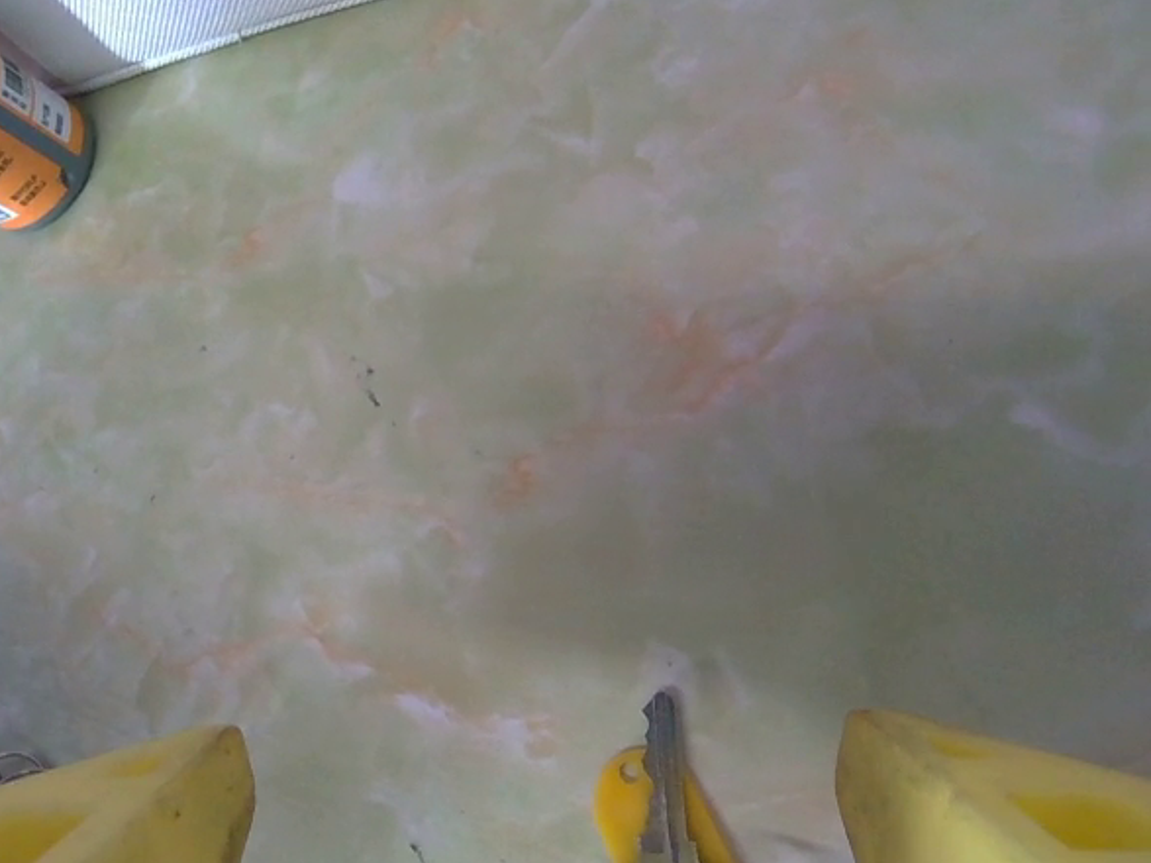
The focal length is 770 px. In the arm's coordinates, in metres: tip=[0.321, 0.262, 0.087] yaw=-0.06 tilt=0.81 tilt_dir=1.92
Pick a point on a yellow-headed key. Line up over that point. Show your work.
Yellow-headed key: at (659, 771)
Spot straight below the gripper: (677, 727)
Error right in the picture ≈ -0.004 m
Error up in the picture ≈ -0.009 m
Picture right, in the arm's axes = (cos(yaw), sin(yaw)) = (cos(-0.06), sin(-0.06)) = (0.998, -0.060)
Picture up, in the arm's axes = (-sin(yaw), cos(yaw)) = (0.060, 0.998)
Move = error right × picture right + error up × picture up = -0.004 × (0.998, -0.060) + (-0.009) × (0.060, 0.998) = (-0.005, -0.009) m
Goal = tip + move = (0.321, 0.262) + (-0.005, -0.009) = (0.316, 0.253) m
Length of the move = √((-0.005)² + (-0.009)²) = 0.010 m
Lined up before moving (within 0.02 m)? 0.010 < 0.02, so yes
